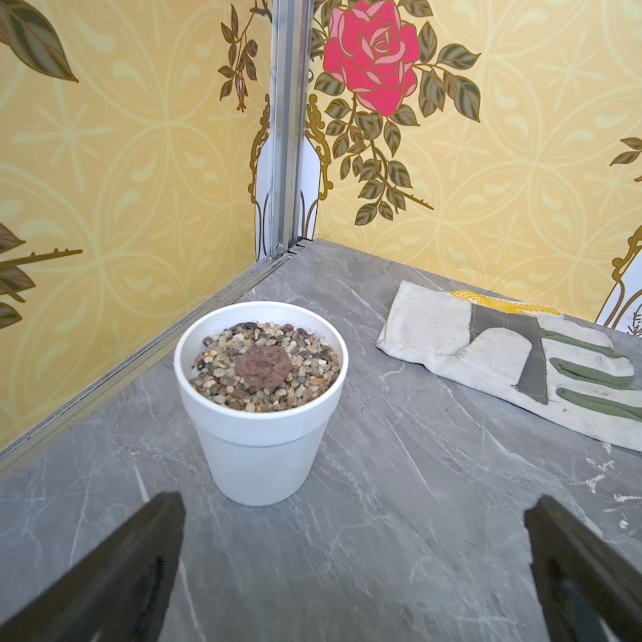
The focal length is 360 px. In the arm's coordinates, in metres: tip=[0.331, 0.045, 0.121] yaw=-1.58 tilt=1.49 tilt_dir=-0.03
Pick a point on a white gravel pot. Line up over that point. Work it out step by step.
White gravel pot: at (260, 449)
Spot straight below the gripper: below the picture
Offset right in the picture ≈ -0.035 m
Offset up in the picture ≈ 0.063 m
Picture right, in the arm's axes = (cos(yaw), sin(yaw)) = (cos(-1.58), sin(-1.58)) = (-0.009, -1.000)
Picture up, in the arm's axes = (-sin(yaw), cos(yaw)) = (1.000, -0.009)
Move = offset right × picture right + offset up × picture up = -0.035 × (-0.009, -1.000) + 0.063 × (1.000, -0.009) = (0.063, 0.034) m
Target = tip + move = (0.331, 0.045) + (0.063, 0.034) = (0.394, 0.079) m
Distance to move = √(0.063² + 0.034²) = 0.072 m
Lined up already (within 0.02 m)? 0.072 ≥ 0.02, so no
